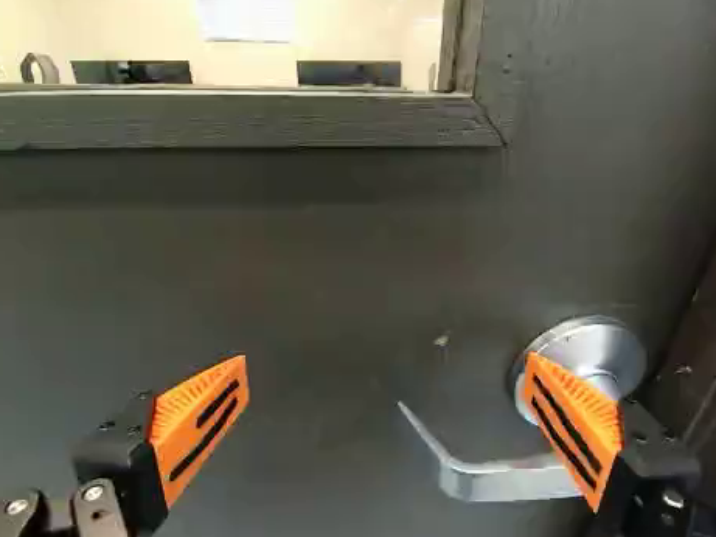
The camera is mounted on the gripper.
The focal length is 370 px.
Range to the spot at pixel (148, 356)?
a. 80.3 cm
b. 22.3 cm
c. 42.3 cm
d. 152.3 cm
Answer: b
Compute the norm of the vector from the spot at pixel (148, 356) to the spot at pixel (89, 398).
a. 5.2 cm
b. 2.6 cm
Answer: a
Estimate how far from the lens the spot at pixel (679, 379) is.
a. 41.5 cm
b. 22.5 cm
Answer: b
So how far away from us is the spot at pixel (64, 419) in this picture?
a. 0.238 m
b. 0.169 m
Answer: a
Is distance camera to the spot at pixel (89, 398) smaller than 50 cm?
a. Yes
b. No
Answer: a
